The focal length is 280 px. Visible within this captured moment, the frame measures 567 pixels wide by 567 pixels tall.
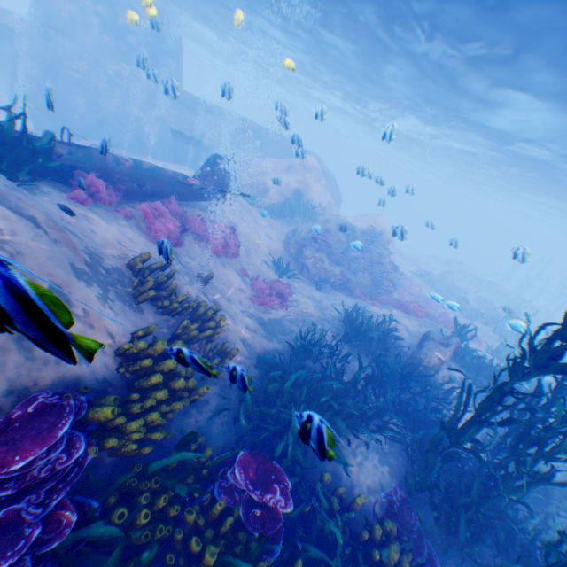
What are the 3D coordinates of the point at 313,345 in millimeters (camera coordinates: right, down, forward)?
(954, 2009, 9117)

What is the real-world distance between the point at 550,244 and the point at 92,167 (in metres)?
102

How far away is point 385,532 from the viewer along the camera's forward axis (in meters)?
5.16

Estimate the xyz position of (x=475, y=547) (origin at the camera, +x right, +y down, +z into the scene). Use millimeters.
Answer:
(3570, 4906, 5277)

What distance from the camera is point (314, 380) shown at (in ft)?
23.9

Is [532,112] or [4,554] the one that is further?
[532,112]

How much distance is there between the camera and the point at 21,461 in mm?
2674

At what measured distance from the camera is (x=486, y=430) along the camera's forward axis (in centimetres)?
917

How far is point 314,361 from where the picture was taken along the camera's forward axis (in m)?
8.52

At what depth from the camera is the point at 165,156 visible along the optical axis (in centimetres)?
2373

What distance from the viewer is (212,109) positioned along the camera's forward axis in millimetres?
24531

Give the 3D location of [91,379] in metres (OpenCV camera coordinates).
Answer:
(-2.85, 1.43, 4.21)

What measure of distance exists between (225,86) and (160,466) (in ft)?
36.3

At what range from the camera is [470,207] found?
77.0m

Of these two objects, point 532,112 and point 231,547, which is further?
point 532,112

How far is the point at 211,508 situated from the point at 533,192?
4257 centimetres

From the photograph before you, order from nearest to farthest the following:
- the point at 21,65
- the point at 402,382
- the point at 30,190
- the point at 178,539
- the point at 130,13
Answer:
the point at 178,539
the point at 30,190
the point at 402,382
the point at 130,13
the point at 21,65

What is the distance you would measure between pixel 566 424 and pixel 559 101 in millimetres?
16732

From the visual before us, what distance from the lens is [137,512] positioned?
3.67 meters

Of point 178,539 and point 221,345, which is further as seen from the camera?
point 221,345

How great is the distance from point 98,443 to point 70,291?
88.1 inches

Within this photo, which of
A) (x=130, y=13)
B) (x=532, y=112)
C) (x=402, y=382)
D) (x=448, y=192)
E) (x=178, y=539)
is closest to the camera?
(x=178, y=539)

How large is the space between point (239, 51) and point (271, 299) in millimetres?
33253
